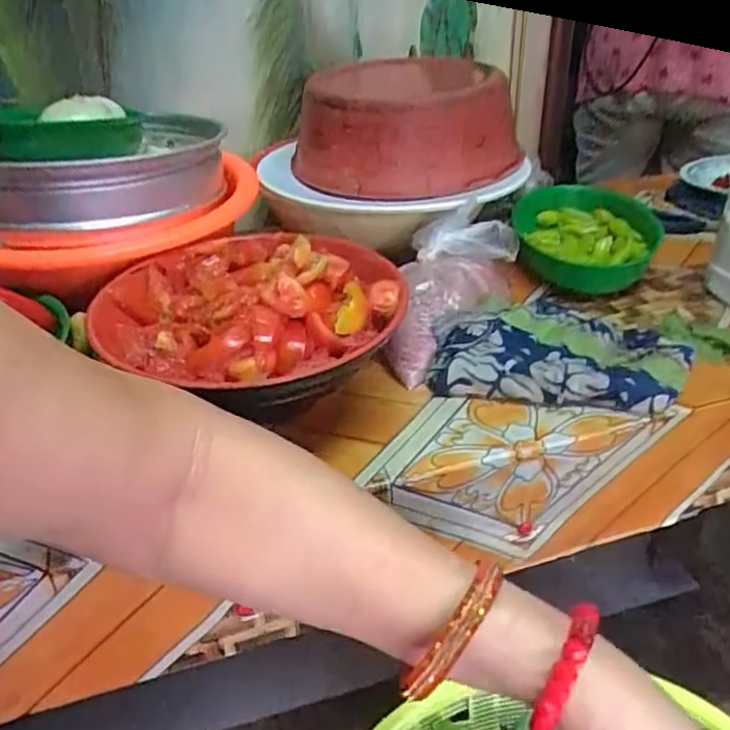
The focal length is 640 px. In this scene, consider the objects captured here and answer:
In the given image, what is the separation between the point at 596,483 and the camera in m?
0.422

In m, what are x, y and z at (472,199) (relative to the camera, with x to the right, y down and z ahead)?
(0.087, -0.135, 0.518)

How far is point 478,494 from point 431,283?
15.7cm

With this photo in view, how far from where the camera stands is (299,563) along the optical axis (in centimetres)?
27.9

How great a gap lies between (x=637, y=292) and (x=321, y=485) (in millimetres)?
381

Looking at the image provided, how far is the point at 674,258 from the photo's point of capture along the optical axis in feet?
1.989

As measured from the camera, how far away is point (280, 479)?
29.2cm

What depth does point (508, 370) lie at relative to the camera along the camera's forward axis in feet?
1.432

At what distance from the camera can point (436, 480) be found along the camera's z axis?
1.232ft

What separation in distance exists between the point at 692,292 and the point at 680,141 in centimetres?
86.5

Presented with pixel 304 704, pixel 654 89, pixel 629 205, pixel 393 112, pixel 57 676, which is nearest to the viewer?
pixel 57 676

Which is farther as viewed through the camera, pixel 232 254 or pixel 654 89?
pixel 654 89

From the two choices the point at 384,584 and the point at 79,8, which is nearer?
the point at 384,584

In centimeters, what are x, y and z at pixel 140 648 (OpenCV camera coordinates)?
(-12.9, 16.3, 36.6)

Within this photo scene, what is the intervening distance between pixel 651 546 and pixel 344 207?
0.914m

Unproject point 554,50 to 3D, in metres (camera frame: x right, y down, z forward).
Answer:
(0.217, -0.361, 0.729)

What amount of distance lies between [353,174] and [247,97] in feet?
0.965

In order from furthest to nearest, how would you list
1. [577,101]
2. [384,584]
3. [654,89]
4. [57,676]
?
[577,101], [654,89], [57,676], [384,584]

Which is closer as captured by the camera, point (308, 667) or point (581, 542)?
point (581, 542)

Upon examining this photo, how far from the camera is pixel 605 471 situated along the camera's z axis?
1.376ft

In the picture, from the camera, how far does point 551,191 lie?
2.311ft

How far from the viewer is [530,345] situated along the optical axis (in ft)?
1.506

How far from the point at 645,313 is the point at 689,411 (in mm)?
122
